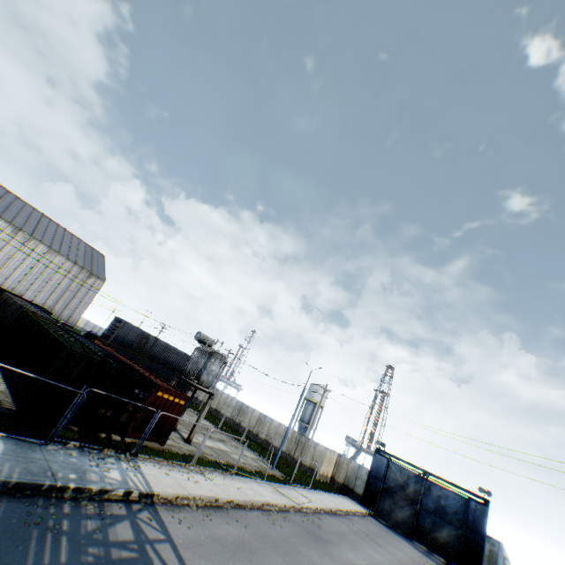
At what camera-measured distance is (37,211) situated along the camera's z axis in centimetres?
5316

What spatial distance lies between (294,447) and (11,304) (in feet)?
112

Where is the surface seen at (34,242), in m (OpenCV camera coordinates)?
(-39.72, -6.44, 45.31)

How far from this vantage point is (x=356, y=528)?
21.4 meters

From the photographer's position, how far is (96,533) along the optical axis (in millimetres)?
7633

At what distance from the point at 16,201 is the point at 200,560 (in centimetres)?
6419

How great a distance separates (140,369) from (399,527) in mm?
30403

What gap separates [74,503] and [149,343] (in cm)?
2906

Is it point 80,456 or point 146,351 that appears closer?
point 80,456

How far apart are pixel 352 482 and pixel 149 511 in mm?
30743

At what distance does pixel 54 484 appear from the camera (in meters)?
8.45

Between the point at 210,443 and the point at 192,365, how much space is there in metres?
7.56

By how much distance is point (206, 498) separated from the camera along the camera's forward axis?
42.3 feet

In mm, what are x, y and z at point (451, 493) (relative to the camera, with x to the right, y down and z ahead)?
(17102, 21300, 28578)

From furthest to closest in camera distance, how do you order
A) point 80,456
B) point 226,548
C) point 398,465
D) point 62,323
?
point 62,323, point 398,465, point 80,456, point 226,548

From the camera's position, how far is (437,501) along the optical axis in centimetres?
2867

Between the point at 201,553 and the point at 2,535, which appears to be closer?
the point at 2,535

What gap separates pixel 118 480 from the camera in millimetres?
10461

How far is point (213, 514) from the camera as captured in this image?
12086mm

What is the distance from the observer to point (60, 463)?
9680 millimetres

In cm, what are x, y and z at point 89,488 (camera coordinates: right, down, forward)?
(-627, 670, 918)

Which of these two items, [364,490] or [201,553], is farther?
[364,490]

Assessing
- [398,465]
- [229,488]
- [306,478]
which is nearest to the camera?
[229,488]
